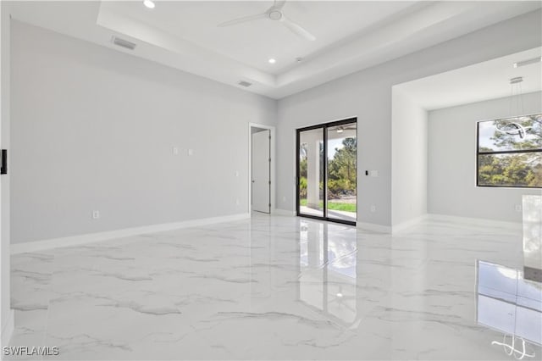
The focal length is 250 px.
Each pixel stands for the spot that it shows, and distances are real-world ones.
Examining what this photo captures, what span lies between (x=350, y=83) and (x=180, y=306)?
4.96 m

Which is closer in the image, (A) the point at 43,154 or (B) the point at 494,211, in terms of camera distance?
(A) the point at 43,154

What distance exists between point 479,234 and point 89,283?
593 cm

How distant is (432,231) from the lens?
4.85 m

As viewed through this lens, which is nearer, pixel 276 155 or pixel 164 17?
pixel 164 17

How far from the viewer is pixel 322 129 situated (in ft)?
19.9

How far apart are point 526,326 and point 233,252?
2.90 metres

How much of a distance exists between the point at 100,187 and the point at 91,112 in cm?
120

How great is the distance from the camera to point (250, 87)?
5.98 meters

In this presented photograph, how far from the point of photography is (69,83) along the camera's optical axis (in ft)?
12.5

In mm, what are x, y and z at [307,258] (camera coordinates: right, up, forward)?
(476, -1001, 3273)

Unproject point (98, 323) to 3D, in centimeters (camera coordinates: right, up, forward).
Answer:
(-123, -102, 181)

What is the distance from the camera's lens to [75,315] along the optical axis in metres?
1.91

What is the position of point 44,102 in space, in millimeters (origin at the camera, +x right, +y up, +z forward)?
(-3220, 1101, 3602)

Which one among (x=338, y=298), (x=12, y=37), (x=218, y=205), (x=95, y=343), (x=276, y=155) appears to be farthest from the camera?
(x=276, y=155)

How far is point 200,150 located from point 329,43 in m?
3.21

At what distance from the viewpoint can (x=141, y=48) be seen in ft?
13.6

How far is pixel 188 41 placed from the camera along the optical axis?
4.40 m

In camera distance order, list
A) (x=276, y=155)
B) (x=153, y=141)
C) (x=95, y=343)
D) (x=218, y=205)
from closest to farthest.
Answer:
(x=95, y=343), (x=153, y=141), (x=218, y=205), (x=276, y=155)

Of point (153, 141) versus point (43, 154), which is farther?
point (153, 141)

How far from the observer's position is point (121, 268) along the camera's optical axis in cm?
289

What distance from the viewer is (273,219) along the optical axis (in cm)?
622

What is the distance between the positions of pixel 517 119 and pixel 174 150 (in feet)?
22.7
